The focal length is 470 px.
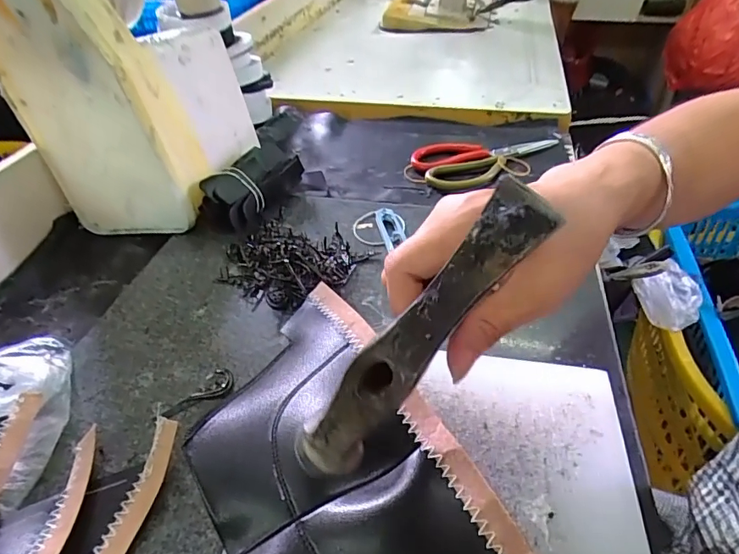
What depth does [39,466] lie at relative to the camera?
286 mm

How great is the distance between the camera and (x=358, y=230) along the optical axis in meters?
0.474

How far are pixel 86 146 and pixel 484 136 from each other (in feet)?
1.595

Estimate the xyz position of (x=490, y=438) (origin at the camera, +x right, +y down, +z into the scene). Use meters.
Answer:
(0.068, 0.090, 0.266)

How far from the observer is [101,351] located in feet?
1.182

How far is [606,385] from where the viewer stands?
0.954ft

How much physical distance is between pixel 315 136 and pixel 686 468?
73.9 centimetres

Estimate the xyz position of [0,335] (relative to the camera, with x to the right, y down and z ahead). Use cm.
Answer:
(-31.2, 4.9, 40.1)

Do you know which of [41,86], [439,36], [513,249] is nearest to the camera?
[513,249]

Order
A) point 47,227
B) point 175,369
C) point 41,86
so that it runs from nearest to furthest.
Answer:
point 175,369, point 41,86, point 47,227

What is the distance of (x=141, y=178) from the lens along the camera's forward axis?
484 millimetres

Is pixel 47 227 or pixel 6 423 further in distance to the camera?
pixel 47 227

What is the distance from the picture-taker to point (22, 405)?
0.296 meters

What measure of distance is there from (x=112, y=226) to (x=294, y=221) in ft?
0.668

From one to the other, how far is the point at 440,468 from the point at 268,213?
32.8cm

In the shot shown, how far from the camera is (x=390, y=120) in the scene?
2.361ft

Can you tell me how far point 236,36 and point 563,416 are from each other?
66.9cm

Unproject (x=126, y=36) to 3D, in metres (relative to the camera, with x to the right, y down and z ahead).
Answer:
(-0.204, -0.203, 0.399)

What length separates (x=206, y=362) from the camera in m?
0.348

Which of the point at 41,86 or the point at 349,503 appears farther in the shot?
the point at 41,86

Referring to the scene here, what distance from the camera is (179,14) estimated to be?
0.630m

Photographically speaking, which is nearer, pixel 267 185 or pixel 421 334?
pixel 421 334

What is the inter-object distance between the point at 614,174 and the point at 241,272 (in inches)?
11.87
